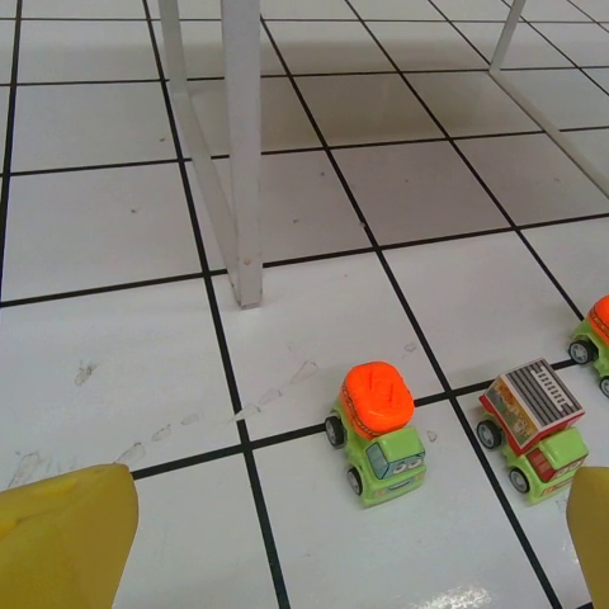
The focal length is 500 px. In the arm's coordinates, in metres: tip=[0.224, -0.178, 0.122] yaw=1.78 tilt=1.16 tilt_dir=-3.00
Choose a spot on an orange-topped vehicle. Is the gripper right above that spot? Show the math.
Orange-topped vehicle: at (374, 406)
Where the gripper would land: (297, 601)
Gap right in the picture ≈ 0.023 m
Gap up in the picture ≈ 0.062 m
Picture right, in the arm's axes = (cos(yaw), sin(yaw)) = (cos(1.78), sin(1.78)) = (-0.208, 0.978)
Picture up, in the arm's axes = (-sin(yaw), cos(yaw)) = (-0.978, -0.208)
Move = gap right * picture right + gap up * picture up = 0.023 * (-0.208, 0.978) + 0.062 * (-0.978, -0.208) = (-0.065, 0.010) m
Goal = tip + move = (0.224, -0.178) + (-0.065, 0.010) = (0.159, -0.168) m
Length of the move = sqrt((-0.065)^2 + 0.010^2) = 0.066 m
Lined up (within 0.02 m)? 0.066 >= 0.02, so no
